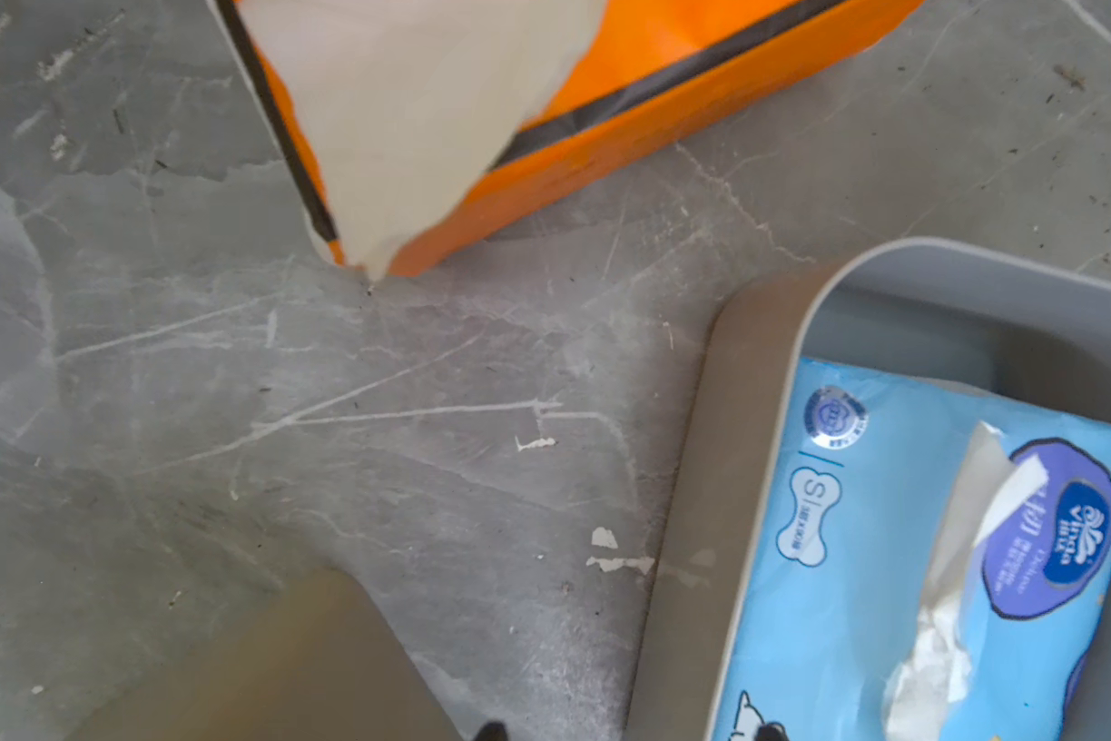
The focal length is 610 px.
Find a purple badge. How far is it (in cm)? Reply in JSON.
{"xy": [1048, 542], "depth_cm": 15.7}
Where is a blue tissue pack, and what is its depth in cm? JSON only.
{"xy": [873, 444], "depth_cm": 15.1}
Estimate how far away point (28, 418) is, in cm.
19.1
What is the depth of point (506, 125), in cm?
7.3
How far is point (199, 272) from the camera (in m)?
0.189
